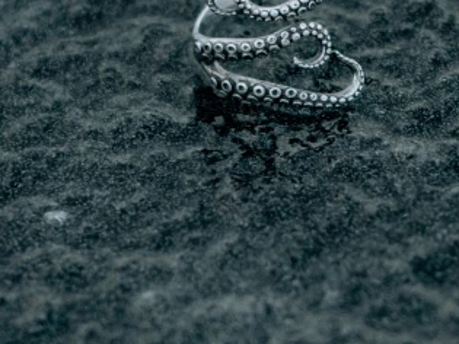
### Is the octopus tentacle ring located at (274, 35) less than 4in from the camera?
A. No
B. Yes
A

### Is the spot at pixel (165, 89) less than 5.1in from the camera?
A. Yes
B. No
B

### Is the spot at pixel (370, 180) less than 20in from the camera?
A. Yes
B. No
A

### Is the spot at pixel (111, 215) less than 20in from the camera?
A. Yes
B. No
A

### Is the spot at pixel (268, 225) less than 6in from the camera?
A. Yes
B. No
B

